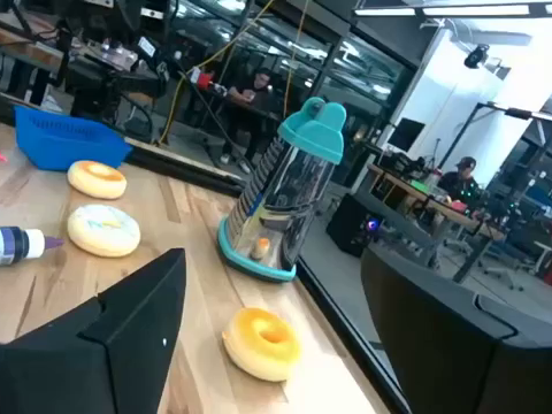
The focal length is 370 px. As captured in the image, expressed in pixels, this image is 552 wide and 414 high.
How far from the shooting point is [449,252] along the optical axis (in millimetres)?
3961

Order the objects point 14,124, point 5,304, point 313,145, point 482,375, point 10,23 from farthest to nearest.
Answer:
point 10,23 → point 14,124 → point 313,145 → point 5,304 → point 482,375

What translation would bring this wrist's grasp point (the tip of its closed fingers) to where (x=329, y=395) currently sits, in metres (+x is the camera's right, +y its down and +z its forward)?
(0.051, 0.171, 0.271)

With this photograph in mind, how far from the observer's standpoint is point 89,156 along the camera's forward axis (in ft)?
1.809

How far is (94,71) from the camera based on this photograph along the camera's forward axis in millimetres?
610

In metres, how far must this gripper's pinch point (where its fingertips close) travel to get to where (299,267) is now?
0.499

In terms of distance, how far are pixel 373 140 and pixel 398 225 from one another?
6.035 ft

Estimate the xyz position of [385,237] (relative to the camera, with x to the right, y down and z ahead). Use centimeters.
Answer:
(104.8, 29.2, 370.7)

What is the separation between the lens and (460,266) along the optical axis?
3.755 meters

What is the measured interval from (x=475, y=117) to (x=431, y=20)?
135.3cm

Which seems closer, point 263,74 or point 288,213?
point 288,213

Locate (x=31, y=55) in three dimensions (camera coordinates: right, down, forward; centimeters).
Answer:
(-96.3, -59.7, 139.1)

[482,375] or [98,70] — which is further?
[98,70]

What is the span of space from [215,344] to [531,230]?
4905 mm

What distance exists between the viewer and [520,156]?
4.278 meters

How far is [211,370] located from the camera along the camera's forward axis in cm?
33.2

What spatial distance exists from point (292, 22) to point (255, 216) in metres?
4.396

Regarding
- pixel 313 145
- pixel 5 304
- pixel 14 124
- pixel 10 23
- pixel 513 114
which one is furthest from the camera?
pixel 513 114

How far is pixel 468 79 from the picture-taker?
463.7 cm

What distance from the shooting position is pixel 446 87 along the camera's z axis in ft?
15.492

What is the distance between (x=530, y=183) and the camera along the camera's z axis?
13.833 feet

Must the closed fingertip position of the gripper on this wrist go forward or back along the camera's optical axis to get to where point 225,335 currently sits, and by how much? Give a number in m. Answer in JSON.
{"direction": "forward", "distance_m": 0.254}

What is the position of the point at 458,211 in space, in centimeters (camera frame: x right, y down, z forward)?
(151.3, 3.3, 324.5)

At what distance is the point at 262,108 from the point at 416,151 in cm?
200.3

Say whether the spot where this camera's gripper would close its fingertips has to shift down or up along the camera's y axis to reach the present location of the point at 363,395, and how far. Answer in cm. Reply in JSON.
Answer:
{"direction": "down", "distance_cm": 18.3}

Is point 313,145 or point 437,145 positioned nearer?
point 313,145

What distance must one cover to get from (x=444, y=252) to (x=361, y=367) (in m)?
3.873
